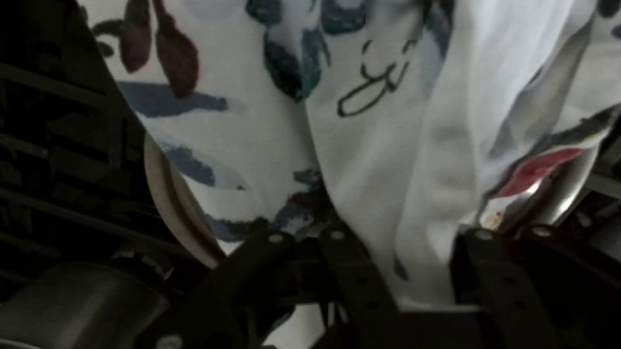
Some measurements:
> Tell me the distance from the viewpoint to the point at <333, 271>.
0.101 meters
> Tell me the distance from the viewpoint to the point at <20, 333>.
0.232 meters
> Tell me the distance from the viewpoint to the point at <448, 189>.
0.115 meters
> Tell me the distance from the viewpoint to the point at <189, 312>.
0.092 meters
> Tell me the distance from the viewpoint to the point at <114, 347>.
0.254 meters
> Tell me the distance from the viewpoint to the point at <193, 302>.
0.095 meters
